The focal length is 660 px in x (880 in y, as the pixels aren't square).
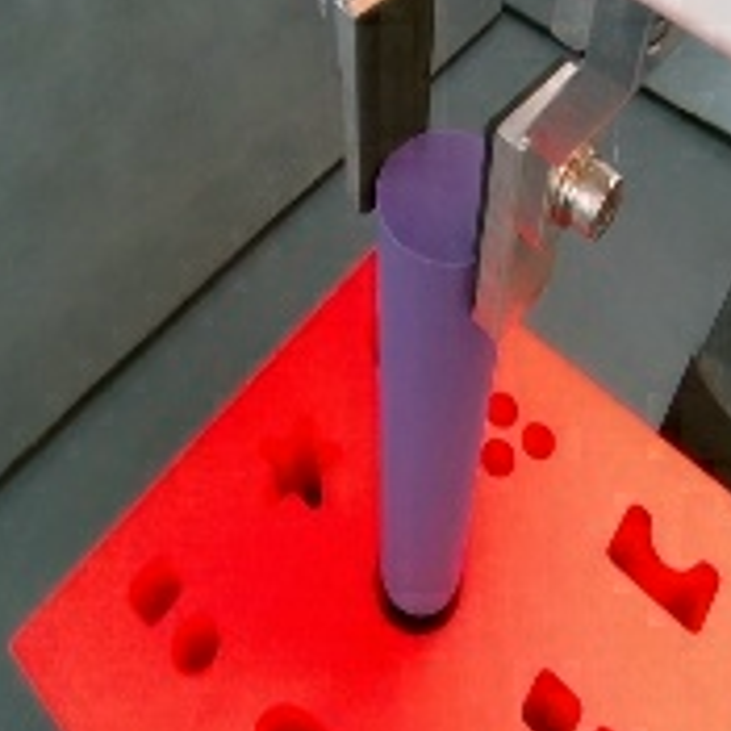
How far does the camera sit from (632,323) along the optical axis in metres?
0.385

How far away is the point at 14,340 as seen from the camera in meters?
0.343

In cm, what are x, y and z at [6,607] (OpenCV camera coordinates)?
(-16.8, 8.6, 31.5)

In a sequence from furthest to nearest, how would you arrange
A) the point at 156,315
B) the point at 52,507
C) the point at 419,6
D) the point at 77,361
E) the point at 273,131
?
the point at 273,131 > the point at 156,315 > the point at 77,361 > the point at 52,507 > the point at 419,6

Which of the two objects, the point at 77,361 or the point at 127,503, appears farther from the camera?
the point at 77,361

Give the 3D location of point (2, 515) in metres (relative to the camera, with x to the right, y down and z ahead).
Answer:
(-0.182, 0.057, 0.337)

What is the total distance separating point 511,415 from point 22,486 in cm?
24.9

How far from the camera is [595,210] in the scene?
111mm

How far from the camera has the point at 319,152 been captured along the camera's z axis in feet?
1.466

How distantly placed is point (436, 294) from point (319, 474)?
18.4cm

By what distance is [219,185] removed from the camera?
0.406 m

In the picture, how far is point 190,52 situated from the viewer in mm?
394

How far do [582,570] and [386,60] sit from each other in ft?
0.605

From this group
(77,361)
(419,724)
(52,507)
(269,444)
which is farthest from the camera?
(77,361)

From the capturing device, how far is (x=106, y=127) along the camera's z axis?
368 millimetres

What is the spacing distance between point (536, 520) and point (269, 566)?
0.112m

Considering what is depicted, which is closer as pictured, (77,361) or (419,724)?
(419,724)

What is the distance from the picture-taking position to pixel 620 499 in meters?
0.276

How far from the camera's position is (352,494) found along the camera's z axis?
281 mm

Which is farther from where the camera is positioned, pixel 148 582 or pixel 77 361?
pixel 77 361

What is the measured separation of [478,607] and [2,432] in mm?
247

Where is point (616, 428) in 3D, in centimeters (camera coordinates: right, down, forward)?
(11.5, 2.2, 29.3)

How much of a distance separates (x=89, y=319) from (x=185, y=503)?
0.419 feet
